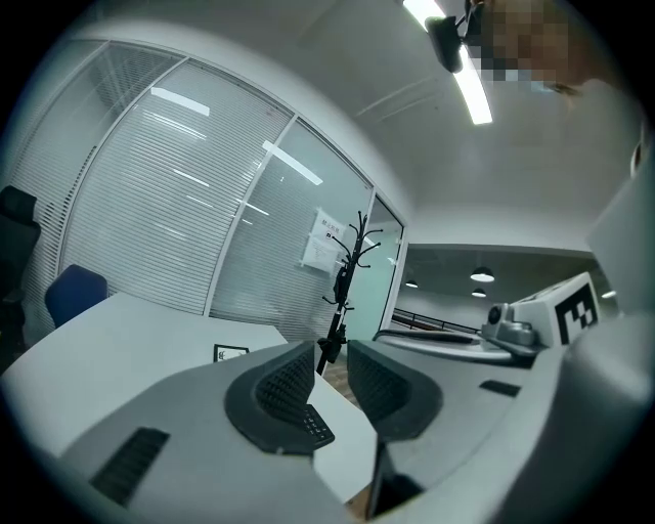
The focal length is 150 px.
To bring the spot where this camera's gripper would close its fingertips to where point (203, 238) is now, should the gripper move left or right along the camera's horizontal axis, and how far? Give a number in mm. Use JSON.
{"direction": "left", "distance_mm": 714}

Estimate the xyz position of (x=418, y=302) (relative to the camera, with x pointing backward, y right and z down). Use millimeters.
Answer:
(-5574, 3599, 1586)

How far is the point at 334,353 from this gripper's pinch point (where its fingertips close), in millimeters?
975

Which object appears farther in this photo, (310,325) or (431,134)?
(431,134)

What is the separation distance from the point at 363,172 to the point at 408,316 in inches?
234.32

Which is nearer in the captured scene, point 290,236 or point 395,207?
point 290,236

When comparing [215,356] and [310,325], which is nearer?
[215,356]

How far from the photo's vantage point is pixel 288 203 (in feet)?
3.383

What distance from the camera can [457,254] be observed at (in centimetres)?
415.9

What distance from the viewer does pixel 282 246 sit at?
3.400 ft

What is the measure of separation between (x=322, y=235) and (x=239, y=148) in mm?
863

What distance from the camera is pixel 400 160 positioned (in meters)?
1.977

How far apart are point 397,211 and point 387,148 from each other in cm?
89.8

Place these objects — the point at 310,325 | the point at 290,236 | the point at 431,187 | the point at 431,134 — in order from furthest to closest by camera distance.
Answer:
the point at 431,187
the point at 431,134
the point at 310,325
the point at 290,236

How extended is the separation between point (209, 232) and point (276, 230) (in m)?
0.422

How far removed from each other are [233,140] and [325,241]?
3.234 feet

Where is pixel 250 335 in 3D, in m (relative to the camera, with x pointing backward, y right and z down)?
(-0.744, -0.428, 0.396)

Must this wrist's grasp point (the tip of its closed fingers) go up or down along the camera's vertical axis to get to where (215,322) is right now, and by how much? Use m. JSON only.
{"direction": "down", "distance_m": 0.279}

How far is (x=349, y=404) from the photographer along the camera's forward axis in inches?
16.56

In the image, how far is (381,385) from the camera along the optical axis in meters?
0.064

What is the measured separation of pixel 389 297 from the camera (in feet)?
6.482

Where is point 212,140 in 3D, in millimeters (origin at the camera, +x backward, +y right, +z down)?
(-659, -715, -756)

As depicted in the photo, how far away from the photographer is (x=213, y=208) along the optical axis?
0.739 metres

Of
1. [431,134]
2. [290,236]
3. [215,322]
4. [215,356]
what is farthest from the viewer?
[431,134]

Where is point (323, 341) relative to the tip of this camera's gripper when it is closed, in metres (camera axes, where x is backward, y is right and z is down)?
(-0.841, -0.038, 0.465)

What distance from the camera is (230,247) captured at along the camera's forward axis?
830mm

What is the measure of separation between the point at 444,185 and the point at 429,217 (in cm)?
69.6
